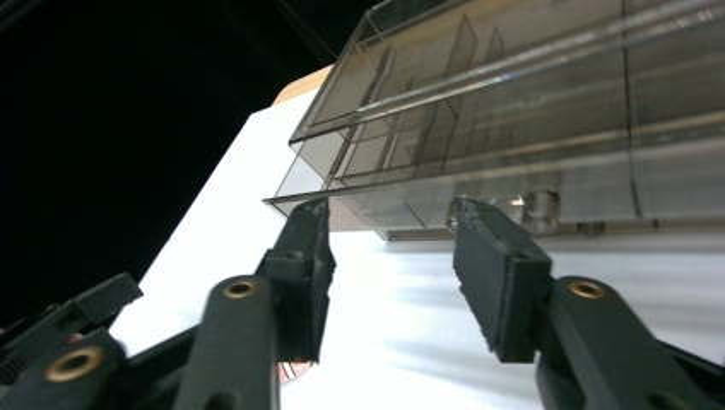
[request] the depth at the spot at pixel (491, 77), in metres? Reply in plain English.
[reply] Estimated at 0.135 m.
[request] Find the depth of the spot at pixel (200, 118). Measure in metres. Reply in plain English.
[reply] About 1.289 m from the camera.
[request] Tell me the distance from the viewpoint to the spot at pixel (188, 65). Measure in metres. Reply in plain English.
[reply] That's 1.274 m.
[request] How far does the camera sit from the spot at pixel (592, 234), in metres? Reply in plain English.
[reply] Estimated at 0.183 m.
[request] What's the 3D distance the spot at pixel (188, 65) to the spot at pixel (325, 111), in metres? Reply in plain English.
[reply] Around 1.278 m, point to point.
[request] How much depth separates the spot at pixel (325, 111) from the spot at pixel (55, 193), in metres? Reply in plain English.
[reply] The spot at pixel (55, 193) is 0.756 m farther back.
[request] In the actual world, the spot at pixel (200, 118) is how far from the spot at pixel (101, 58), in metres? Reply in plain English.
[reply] Somewhere around 0.318 m.
